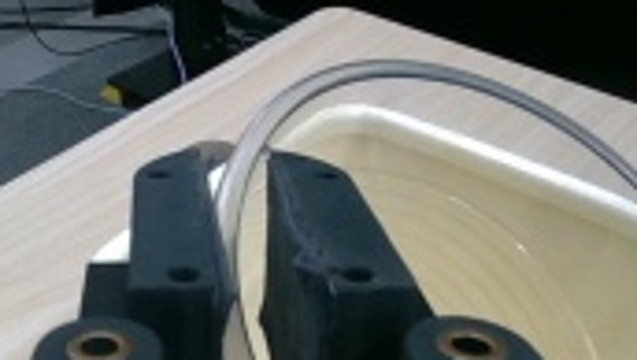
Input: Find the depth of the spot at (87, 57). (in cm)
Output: The spot at (87, 57) sits about 192.6 cm away.
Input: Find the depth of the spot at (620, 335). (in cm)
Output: The spot at (620, 335) sits about 30.3 cm away.
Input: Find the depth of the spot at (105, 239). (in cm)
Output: The spot at (105, 239) sits about 46.8 cm away.
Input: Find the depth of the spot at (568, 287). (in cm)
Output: The spot at (568, 287) sits about 30.7 cm away.
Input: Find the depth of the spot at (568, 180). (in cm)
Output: The spot at (568, 180) sits about 29.2 cm away.
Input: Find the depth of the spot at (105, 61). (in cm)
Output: The spot at (105, 61) sits about 190.7 cm away.
